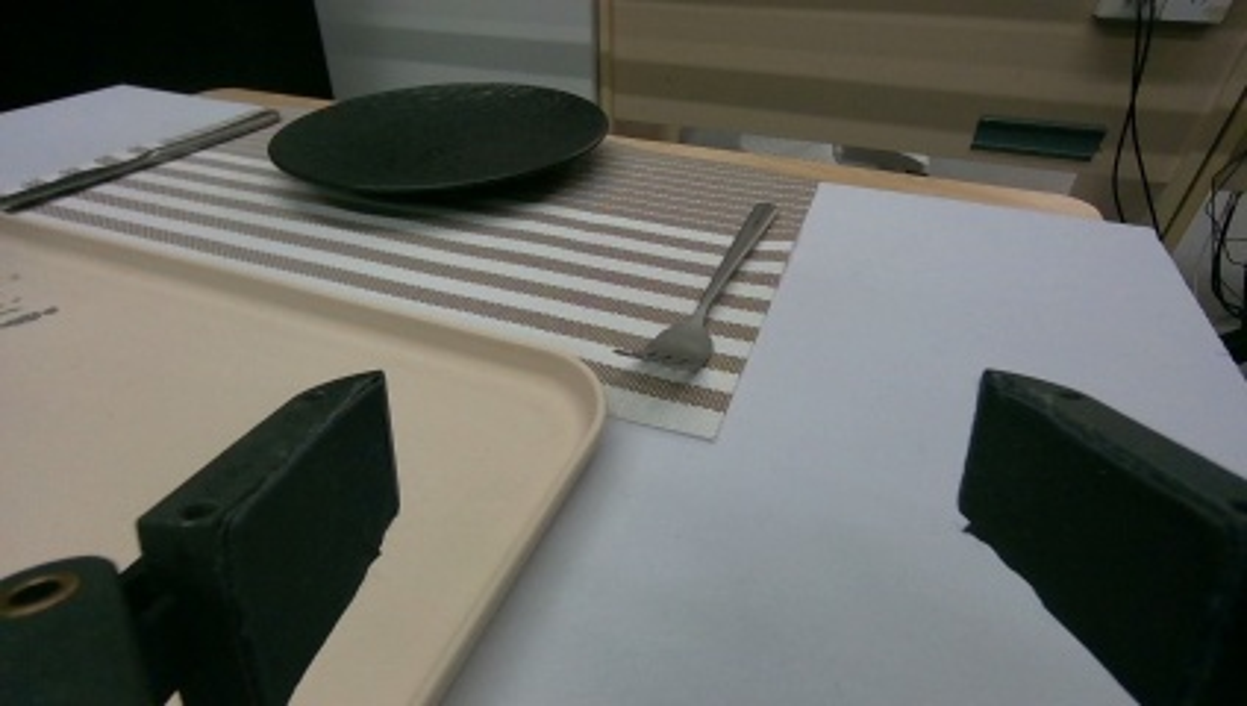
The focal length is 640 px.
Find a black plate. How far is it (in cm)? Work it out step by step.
Location: (451, 136)
Edge pixels: (276, 161), (602, 114)
Span in the image = sqrt((602 - 276)**2 + (161 - 114)**2) = 329 px
Physical span ~ 20.0 cm
Distance from the camera = focal length * physical span / span in the image = 640 * 20.0 / 329 = 38.9 cm
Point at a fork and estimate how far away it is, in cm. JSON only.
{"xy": [680, 345], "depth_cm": 25.2}
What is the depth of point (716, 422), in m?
0.22
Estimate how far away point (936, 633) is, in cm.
15.8
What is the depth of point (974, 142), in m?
1.26
